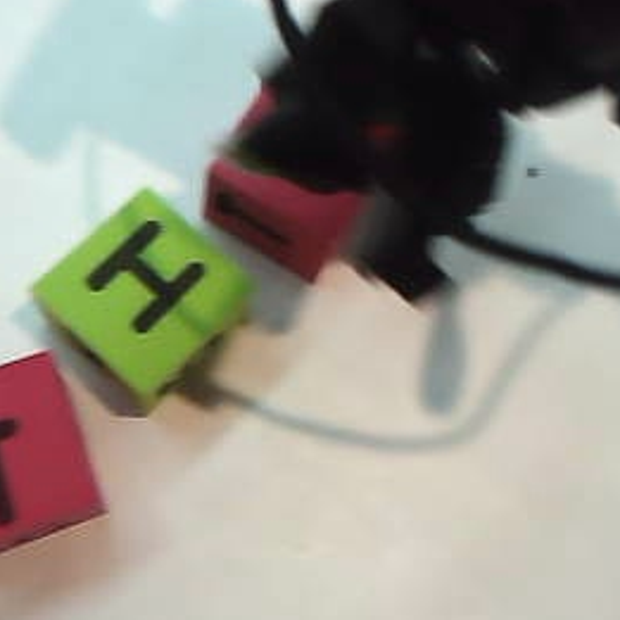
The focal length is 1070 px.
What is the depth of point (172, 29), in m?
0.43
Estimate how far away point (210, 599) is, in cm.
37.4
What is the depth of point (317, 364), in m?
0.40
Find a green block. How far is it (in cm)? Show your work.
Location: (146, 290)
Endpoints: (89, 351), (203, 236)
Apparent size = √((203 − 89)² + (351 − 236)²) = 162 px
Actual size ≈ 5.2 cm
Depth = focal length × actual size ÷ apparent size = 1070 × 5.2 ÷ 162 = 34.3 cm
